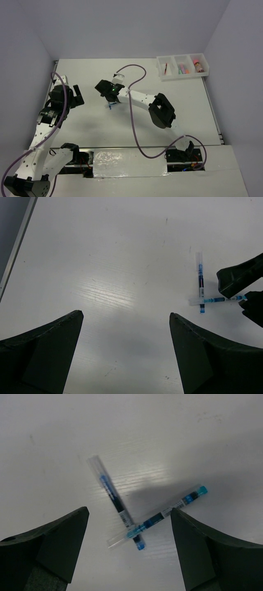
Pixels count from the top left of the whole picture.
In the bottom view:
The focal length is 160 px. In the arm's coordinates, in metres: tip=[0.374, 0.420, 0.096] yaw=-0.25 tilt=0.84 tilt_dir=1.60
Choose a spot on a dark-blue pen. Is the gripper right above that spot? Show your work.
Dark-blue pen: pixel (113, 494)
Going straight down, the gripper lands at: (145, 502)
Offset right in the image ≈ -0.043 m
Offset up in the image ≈ 0.010 m
Image right, in the arm's axes = (cos(yaw), sin(yaw)) = (cos(-0.25), sin(-0.25)) = (0.969, -0.247)
Image up, in the arm's axes = (-sin(yaw), cos(yaw)) = (0.247, 0.969)
Move = offset right × image right + offset up × image up = -0.043 × (0.969, -0.247) + 0.010 × (0.247, 0.969) = (-0.039, 0.020) m
Goal = tip + move = (0.374, 0.420) + (-0.039, 0.020) = (0.335, 0.440) m
Length of the move = √((-0.039)² + 0.020²) = 0.044 m
Lined up (within 0.02 m)? 0.044 ≥ 0.02, so no
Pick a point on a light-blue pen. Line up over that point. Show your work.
Light-blue pen: pixel (154, 519)
Going straight down, the gripper lands at: (145, 502)
Offset right in the image ≈ 0.014 m
Offset up in the image ≈ -0.019 m
Image right, in the arm's axes = (cos(yaw), sin(yaw)) = (cos(-0.25), sin(-0.25)) = (0.969, -0.247)
Image up, in the arm's axes = (-sin(yaw), cos(yaw)) = (0.247, 0.969)
Move = offset right × image right + offset up × image up = 0.014 × (0.969, -0.247) + (-0.019) × (0.247, 0.969) = (0.009, -0.022) m
Goal = tip + move = (0.374, 0.420) + (0.009, -0.022) = (0.383, 0.398) m
Length of the move = √(0.009² + (-0.022)²) = 0.024 m
Lined up before moving (within 0.02 m)? 0.024 ≥ 0.02, so no
